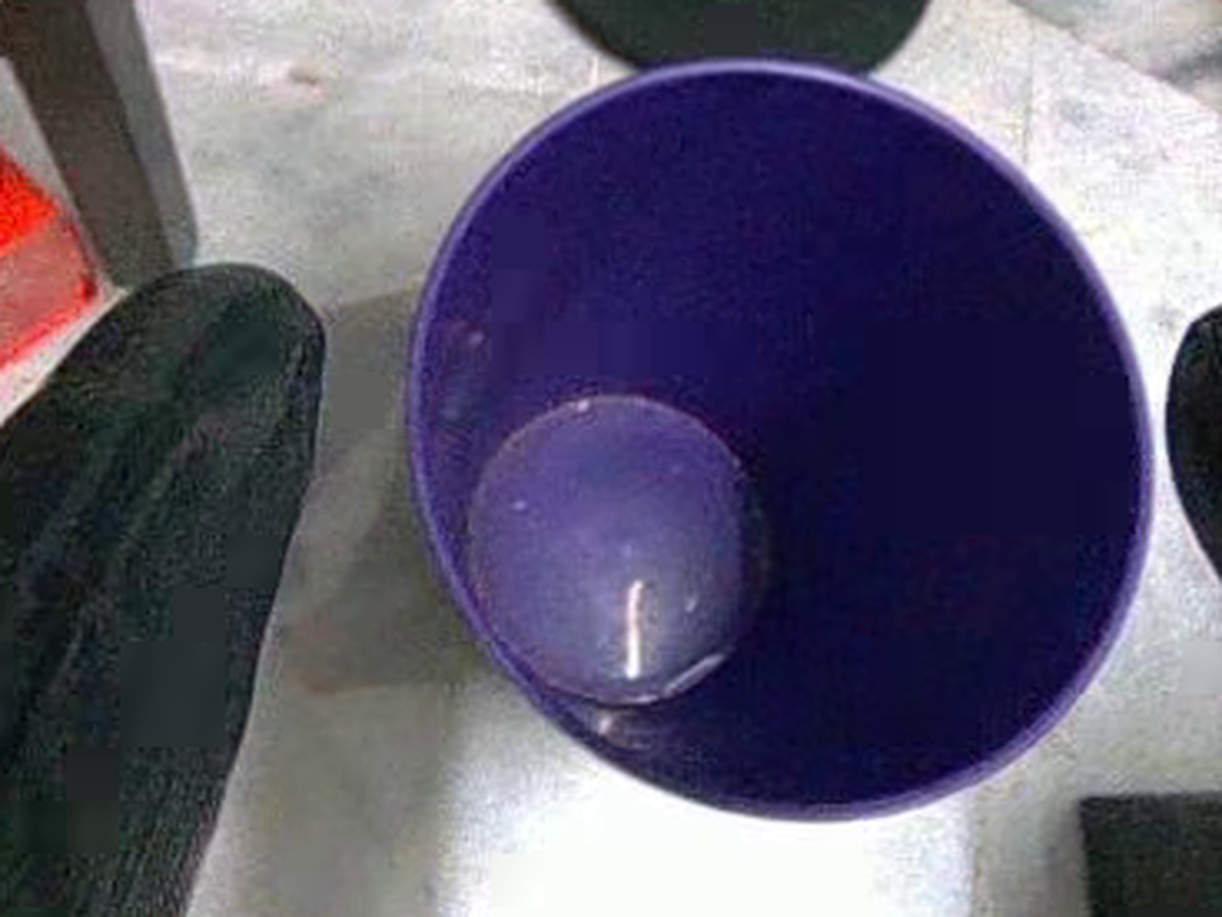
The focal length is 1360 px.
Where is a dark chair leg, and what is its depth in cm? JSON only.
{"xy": [71, 34], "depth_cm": 48.7}
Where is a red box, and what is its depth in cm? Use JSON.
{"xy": [4, 277], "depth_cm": 63.1}
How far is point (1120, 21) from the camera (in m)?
0.95
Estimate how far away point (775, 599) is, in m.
0.72
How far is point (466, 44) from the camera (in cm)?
82.4
